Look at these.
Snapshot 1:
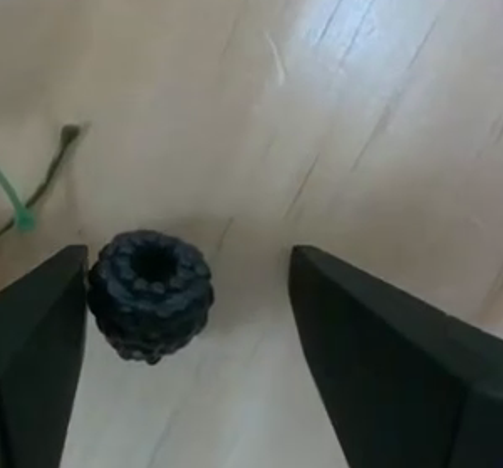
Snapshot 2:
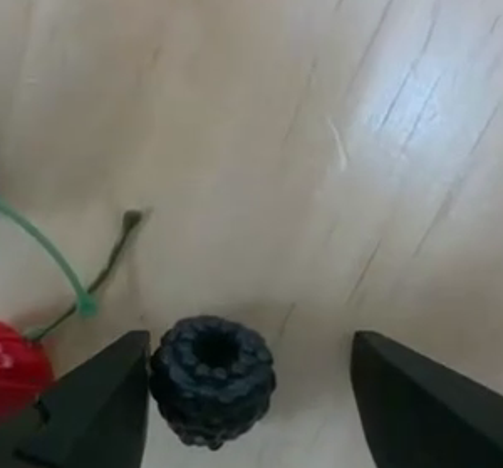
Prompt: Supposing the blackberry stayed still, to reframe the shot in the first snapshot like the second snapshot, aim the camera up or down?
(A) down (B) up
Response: B

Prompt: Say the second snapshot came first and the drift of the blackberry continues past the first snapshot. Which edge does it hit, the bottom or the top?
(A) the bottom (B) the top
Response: B

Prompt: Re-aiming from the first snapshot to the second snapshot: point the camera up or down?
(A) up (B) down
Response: A

